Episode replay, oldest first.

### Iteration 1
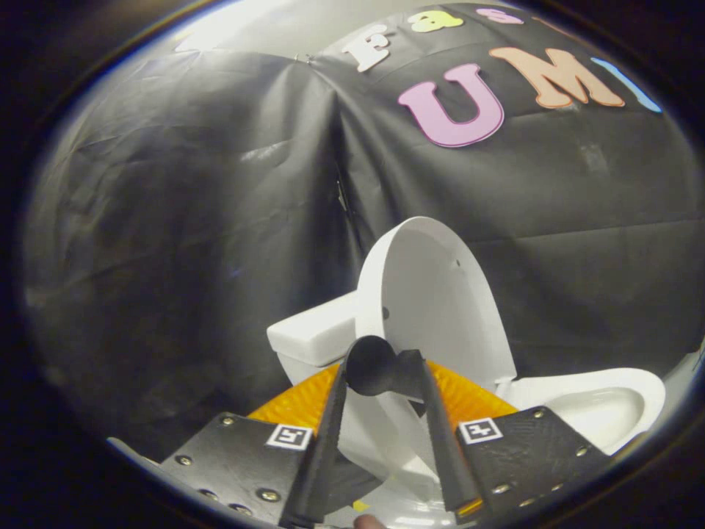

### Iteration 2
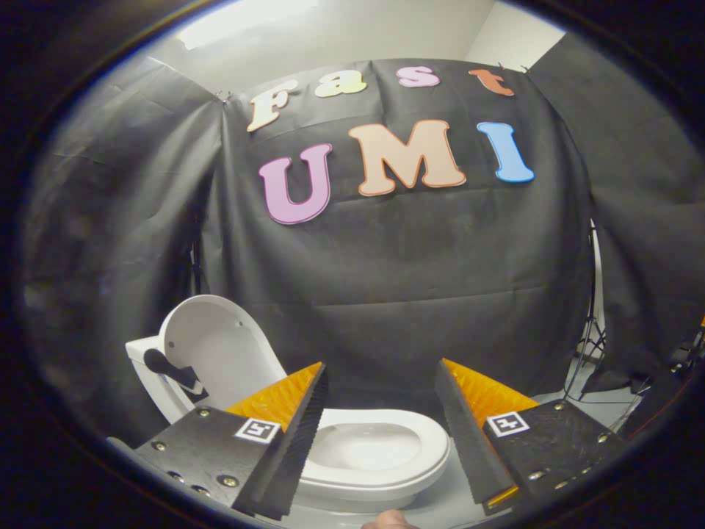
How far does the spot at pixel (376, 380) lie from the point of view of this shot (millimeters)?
722 millimetres
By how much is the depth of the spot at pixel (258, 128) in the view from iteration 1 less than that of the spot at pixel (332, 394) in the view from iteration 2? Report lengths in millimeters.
173 millimetres
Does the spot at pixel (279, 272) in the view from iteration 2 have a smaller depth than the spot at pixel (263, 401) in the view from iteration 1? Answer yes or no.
no
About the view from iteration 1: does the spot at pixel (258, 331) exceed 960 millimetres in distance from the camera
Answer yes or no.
no
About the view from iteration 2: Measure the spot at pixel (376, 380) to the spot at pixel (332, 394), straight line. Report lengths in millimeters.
193 millimetres
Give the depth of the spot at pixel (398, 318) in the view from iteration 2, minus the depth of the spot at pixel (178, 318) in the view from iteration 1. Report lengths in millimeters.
286 millimetres
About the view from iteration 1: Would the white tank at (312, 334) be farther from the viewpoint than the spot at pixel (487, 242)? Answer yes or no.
no
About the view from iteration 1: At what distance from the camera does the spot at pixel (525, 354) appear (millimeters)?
546 millimetres
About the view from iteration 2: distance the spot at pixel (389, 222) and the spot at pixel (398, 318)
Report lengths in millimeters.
346 millimetres
